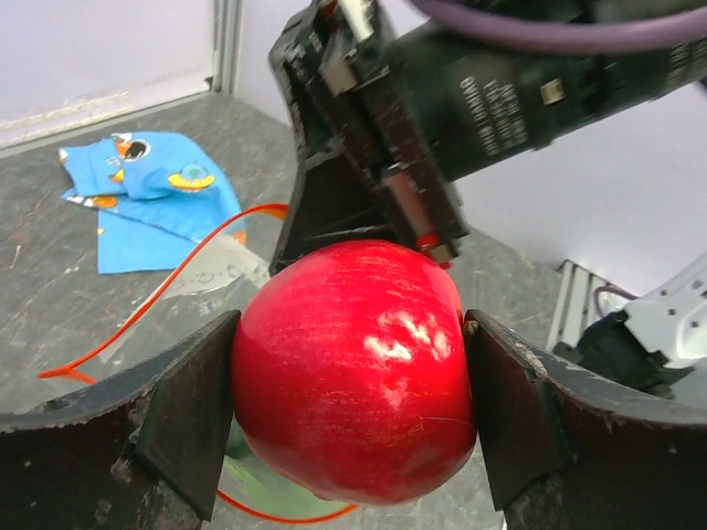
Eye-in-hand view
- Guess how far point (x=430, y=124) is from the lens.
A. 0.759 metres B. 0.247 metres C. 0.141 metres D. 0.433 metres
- C
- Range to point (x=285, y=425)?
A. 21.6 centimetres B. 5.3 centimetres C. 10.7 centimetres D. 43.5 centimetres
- C
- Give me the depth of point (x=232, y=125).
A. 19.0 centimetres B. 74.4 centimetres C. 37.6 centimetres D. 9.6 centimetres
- B
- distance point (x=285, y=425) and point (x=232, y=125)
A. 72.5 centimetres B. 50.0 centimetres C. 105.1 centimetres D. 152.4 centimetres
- A
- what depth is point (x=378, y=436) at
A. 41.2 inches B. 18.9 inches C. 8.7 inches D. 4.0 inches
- D
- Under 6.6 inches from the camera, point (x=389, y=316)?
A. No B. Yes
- B
